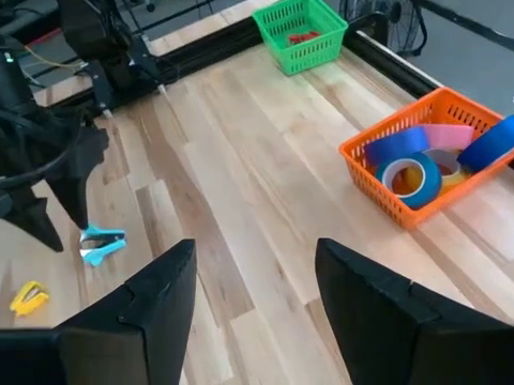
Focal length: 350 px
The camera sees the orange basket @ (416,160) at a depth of 346 mm.
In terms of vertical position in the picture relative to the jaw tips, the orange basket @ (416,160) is further up.
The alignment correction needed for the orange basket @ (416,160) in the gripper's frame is 177 mm right and 36 mm down.
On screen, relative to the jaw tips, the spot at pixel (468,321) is lower.
